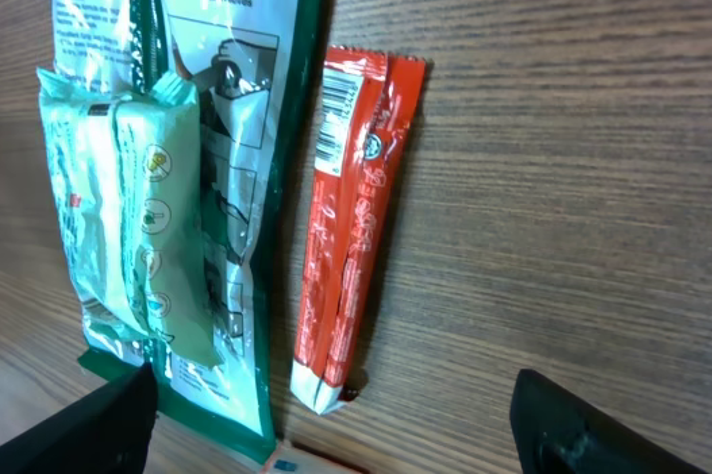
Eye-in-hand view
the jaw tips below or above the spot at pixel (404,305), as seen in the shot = below
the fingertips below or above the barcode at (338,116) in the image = below
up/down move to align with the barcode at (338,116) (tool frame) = up 5 cm
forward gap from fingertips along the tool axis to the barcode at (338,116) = 7 cm
